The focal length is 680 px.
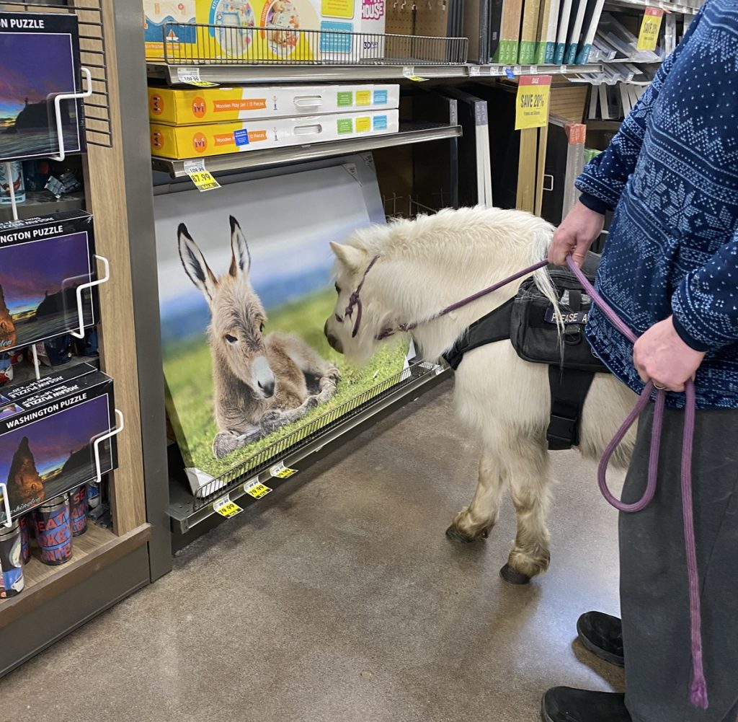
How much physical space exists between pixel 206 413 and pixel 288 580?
583 millimetres

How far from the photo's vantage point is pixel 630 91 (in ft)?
13.8

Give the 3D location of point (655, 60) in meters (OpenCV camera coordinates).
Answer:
(1.59, -1.67, 3.79)

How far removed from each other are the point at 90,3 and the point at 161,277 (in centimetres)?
82

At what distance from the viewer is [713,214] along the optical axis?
981mm

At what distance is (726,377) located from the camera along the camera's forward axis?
1067 millimetres

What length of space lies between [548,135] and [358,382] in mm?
1549

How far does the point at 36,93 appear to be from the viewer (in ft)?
4.30

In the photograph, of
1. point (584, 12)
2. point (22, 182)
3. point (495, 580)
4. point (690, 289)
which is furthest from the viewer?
point (584, 12)

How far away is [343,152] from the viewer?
7.19 ft

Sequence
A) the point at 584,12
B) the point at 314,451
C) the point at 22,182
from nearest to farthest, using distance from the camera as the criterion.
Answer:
the point at 22,182
the point at 314,451
the point at 584,12

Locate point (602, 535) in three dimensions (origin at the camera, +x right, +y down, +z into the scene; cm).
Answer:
(77, 58, 226)

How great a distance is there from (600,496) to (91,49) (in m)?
2.10

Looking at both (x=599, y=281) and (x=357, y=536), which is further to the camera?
(x=357, y=536)

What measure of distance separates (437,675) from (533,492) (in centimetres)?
53

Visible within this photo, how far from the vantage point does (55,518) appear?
165cm

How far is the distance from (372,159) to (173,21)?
128cm

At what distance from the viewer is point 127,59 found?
4.80 ft

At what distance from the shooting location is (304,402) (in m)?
2.52

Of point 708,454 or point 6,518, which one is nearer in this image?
point 708,454

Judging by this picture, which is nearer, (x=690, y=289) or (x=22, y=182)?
(x=690, y=289)

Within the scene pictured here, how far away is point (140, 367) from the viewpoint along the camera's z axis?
1.73 metres

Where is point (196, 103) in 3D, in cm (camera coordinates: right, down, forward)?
(-43, -64, 171)
